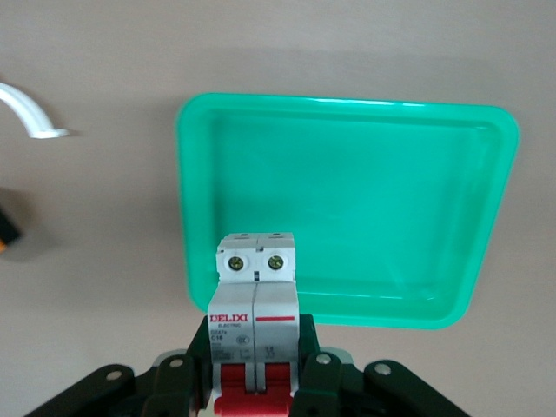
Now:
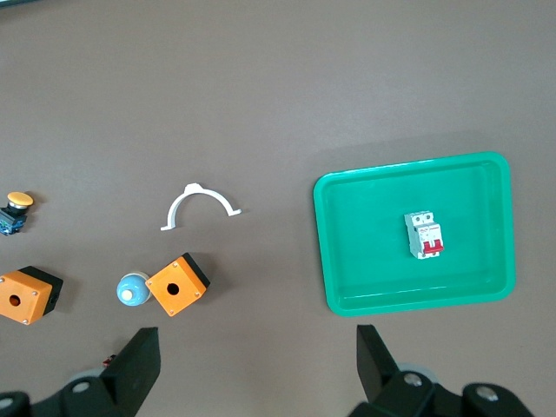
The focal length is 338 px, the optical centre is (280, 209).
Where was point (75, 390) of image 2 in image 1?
on the gripper
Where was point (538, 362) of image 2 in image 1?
[460, 396]
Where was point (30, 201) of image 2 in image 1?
out of view
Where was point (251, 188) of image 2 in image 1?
[81, 94]
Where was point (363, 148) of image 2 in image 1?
[281, 58]
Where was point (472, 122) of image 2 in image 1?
[482, 46]
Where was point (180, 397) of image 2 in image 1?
out of view
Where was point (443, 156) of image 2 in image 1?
[415, 100]
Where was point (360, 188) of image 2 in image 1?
[265, 128]
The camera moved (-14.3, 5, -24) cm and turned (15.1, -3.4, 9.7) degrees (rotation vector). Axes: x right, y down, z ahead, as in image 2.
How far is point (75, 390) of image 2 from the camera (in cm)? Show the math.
Match in image 1: it moves with the camera, so can't triangulate
Depth by eye ≈ 10.1 cm
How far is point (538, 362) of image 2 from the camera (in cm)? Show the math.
Match in image 1: (460, 396)
Lens distortion: small
With the camera's turn undone = (460, 396) rotated by (-15.1, 3.4, -9.7) degrees = (573, 500)
Disparity in y = 500 − 362 = 138 px
Pixels from centre = 500 − 209 = 291 px
Depth = (focal length × move down − pixels from centre × move ahead) ÷ disparity = (338 × 5 − 291 × (-24)) ÷ 138 = (1690 − (-6984)) ÷ 138 = 8674 ÷ 138 = 62.9 cm
